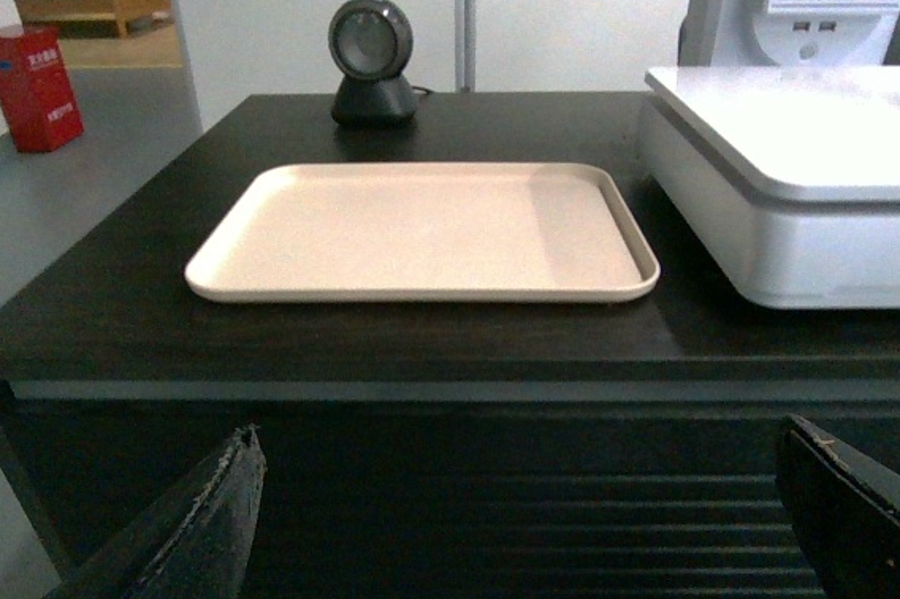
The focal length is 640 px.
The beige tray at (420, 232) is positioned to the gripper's left.
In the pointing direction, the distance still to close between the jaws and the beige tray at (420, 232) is 36.0 centimeters.
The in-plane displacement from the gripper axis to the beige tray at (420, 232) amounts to 3.4 centimeters to the left and 13.2 centimeters down.
